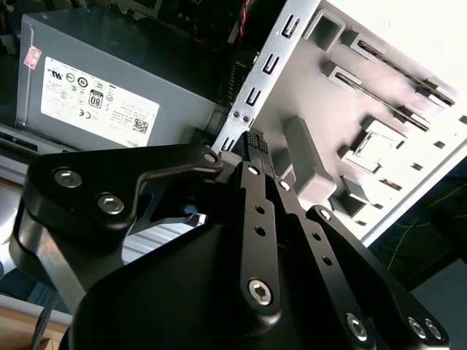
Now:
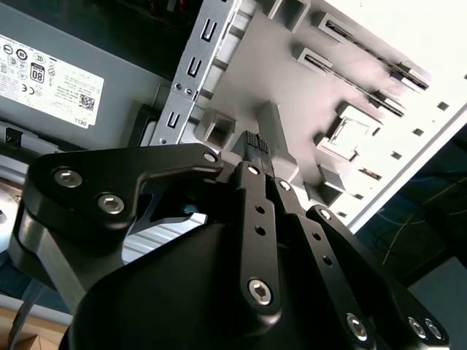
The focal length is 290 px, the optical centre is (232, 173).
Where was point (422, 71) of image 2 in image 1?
[447, 88]
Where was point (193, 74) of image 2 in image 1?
[251, 102]
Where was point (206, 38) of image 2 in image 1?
[267, 70]
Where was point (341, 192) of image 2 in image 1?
[364, 203]
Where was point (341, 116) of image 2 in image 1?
[367, 130]
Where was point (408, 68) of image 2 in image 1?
[435, 85]
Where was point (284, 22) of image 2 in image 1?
[316, 41]
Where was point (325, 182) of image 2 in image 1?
[350, 194]
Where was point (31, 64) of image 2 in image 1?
[91, 91]
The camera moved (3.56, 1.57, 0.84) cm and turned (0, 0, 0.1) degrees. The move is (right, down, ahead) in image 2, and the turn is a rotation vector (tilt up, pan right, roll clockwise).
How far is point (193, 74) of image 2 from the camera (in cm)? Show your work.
Same point in image 1: (251, 102)
Lens distortion: small
Without the rotation = (251, 102) rotated by (0, 0, -0.1) degrees = (251, 102)
Shift in x = 251 − 193 = 58 px
Pixels from centre = 251 − 232 = 19 px
Depth = (focal length × move right − pixels from centre × move ahead) ÷ shift = (290 × 3.56 − 19 × 0.84) ÷ 58 = (1032.4 − 15.96) ÷ 58 = 1016.44 ÷ 58 = 17.5 cm
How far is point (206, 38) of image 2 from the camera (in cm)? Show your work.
Same point in image 1: (267, 70)
Lens distortion: small
Without the rotation = (267, 70) rotated by (0, 0, -0.1) degrees = (267, 70)
Shift in x = 267 − 206 = 61 px
Pixels from centre = 267 − 232 = 35 px
Depth = (focal length × move right − pixels from centre × move ahead) ÷ shift = (290 × 3.56 − 35 × 0.84) ÷ 61 = (1032.4 − 29.4) ÷ 61 = 1003 ÷ 61 = 16.4 cm
